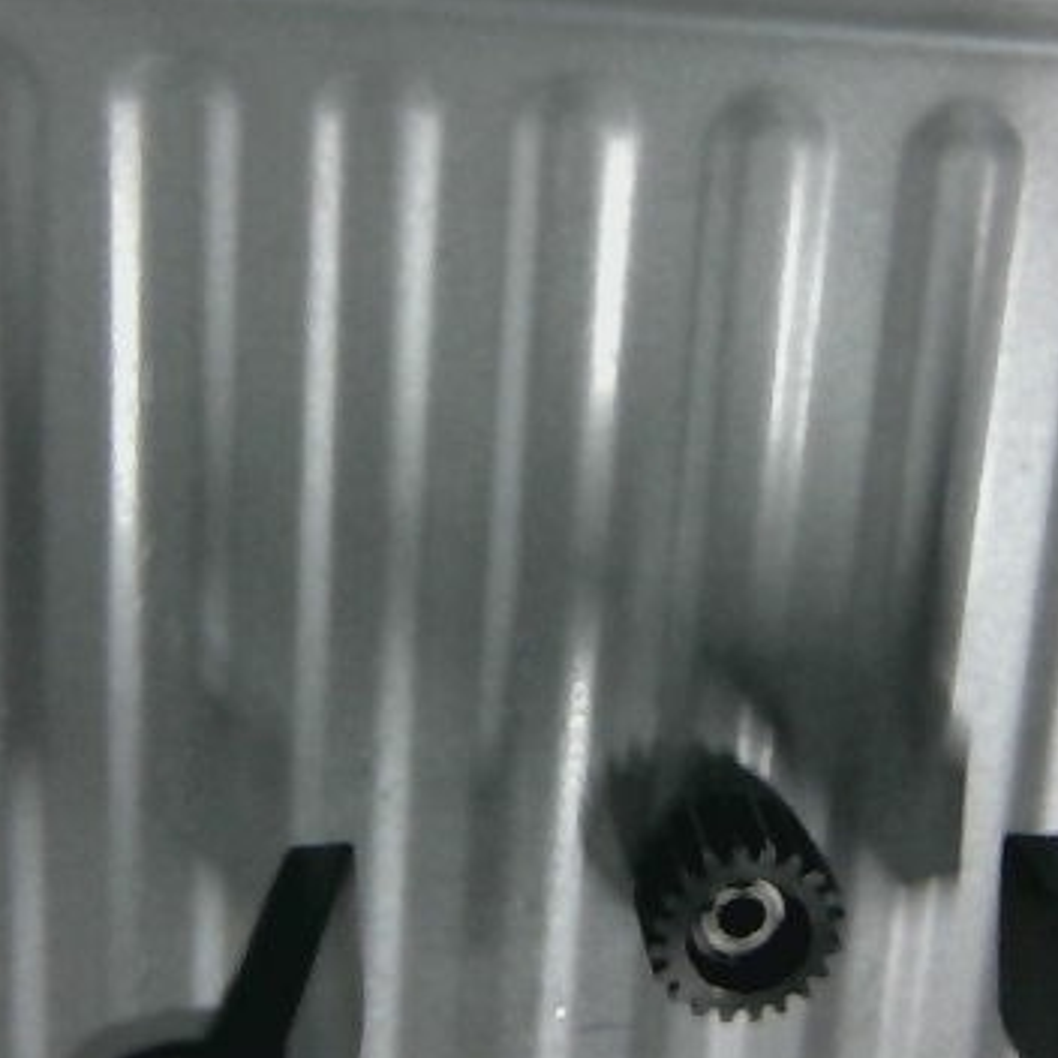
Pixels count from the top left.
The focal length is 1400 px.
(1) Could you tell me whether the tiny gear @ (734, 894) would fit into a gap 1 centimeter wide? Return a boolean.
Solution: False
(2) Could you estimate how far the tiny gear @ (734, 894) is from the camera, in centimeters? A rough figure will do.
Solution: 15 centimeters
